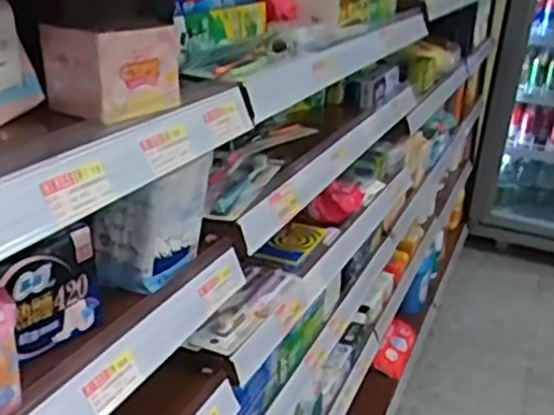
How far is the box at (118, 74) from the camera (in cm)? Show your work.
Edges: (44, 74), (178, 74)
Real span: about 10.5 cm
Apparent span = 178 - 44 = 134 px
Focal length: about 720 px
Distance from the camera = focal length * real span / apparent span = 720 * 10.5 / 134 = 56.4 cm
